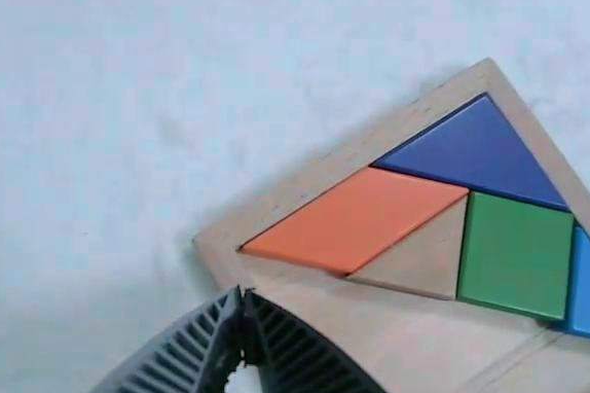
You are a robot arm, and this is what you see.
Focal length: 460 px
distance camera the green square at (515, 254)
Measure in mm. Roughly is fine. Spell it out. One hundred forty-six millimetres.
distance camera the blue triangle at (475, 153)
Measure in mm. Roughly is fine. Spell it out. One hundred fifty-two millimetres.
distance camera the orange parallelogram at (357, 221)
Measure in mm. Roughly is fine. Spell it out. One hundred forty-five millimetres.
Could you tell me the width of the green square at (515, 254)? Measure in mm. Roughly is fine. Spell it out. Thirty-five millimetres.
